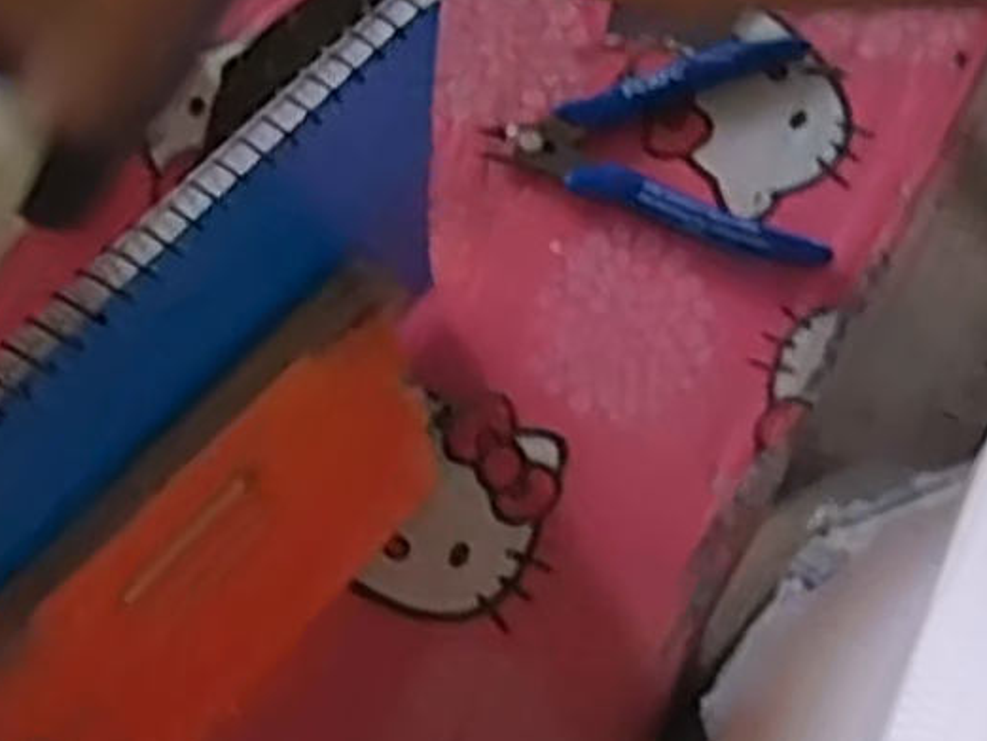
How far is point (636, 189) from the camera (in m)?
0.511
